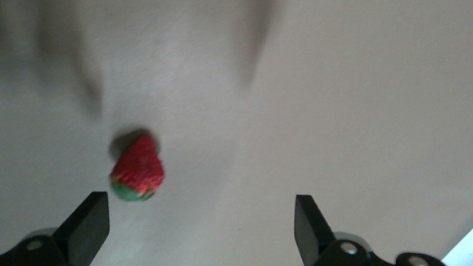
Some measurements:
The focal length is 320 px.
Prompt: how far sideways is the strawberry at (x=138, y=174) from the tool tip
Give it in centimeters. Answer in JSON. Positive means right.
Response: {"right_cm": -3.8}

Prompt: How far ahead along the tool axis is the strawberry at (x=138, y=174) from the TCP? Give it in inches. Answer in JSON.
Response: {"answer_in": 0.7}

